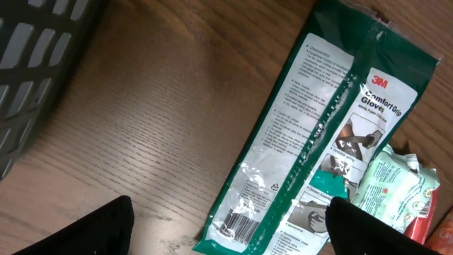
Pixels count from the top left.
**Still short of the printed barcode at (239, 227) after the jaws advance 8 cm straight ahead? Yes or no?**
yes

**Alignment to the printed barcode at (239, 227), two components please: lateral and vertical. Measure in centimetres. No need to be exact.**
1 cm to the right, 14 cm down

